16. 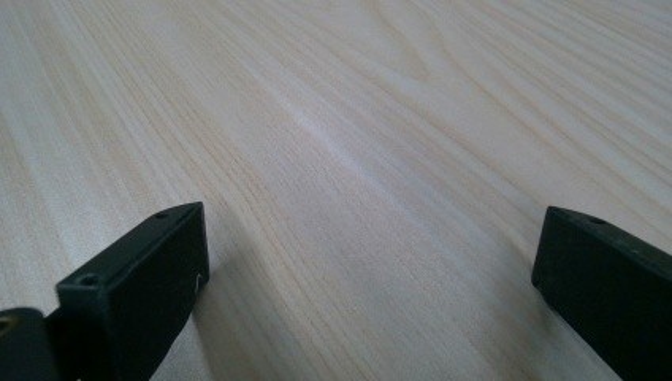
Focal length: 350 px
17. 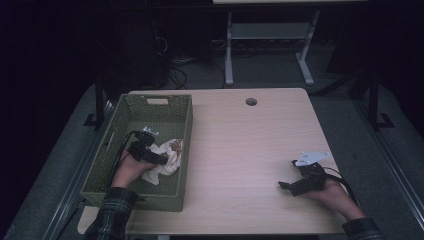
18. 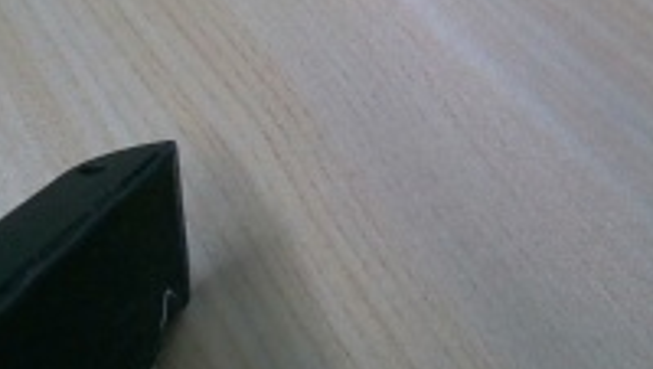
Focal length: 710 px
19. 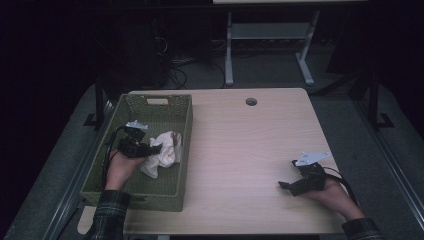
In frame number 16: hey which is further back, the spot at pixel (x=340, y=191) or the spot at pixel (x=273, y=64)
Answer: The spot at pixel (x=273, y=64).
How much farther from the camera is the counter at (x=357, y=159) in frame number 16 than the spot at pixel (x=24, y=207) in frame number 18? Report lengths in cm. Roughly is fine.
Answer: 5 centimeters.
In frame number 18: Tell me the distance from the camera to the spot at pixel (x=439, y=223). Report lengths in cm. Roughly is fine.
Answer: Around 10 centimeters.
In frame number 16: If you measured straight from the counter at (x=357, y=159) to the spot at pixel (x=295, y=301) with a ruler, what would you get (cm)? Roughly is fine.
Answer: Around 5 centimeters.
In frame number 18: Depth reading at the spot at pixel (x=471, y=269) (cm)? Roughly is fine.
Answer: Around 10 centimeters.
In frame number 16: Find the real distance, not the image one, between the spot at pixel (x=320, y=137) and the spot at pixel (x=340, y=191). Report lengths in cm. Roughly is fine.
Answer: Around 2 centimeters.
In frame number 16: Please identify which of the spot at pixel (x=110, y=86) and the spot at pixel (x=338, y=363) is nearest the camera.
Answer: The spot at pixel (x=338, y=363).
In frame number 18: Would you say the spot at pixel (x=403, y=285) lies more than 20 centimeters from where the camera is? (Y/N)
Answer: N.
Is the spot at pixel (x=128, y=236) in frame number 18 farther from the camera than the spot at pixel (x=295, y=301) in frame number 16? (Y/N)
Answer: N.
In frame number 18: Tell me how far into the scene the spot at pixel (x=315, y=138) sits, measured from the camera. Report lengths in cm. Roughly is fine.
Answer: Around 11 centimeters.
